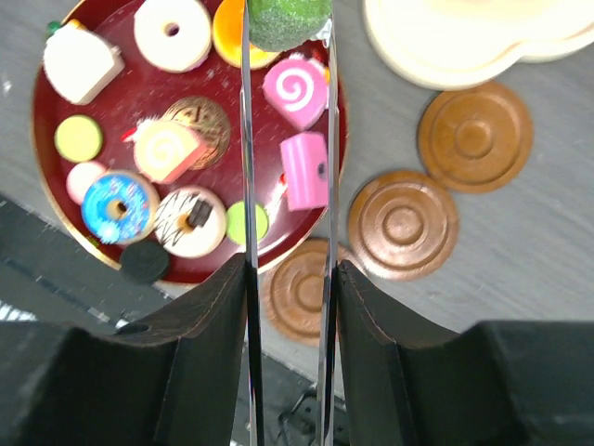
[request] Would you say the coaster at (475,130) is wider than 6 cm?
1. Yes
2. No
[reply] 1
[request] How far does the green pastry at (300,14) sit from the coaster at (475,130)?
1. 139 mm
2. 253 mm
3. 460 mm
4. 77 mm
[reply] 2
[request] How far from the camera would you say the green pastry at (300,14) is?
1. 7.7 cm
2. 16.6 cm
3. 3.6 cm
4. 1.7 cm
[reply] 2
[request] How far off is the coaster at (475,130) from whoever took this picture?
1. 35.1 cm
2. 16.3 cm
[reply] 1
